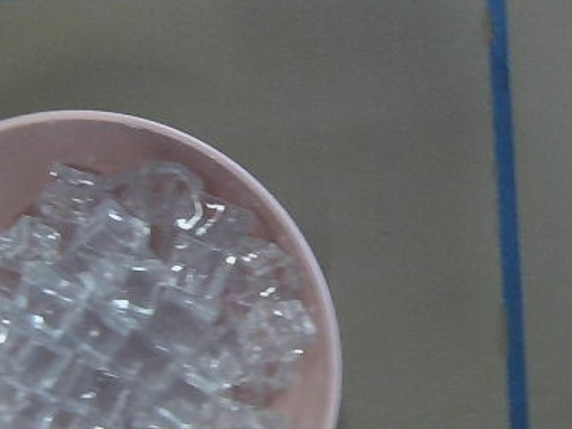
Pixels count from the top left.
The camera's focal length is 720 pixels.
From the lens, pixel column 137, row 269 is about 31.9 cm away.
Of pixel column 6, row 308 and pixel column 190, row 27, the camera is farther from pixel column 190, row 27.
The Euclidean distance from pixel column 6, row 308 to pixel column 375, row 316 measures 17.1 cm.
Looking through the camera, pixel column 490, row 401 is about 35.9 cm away.
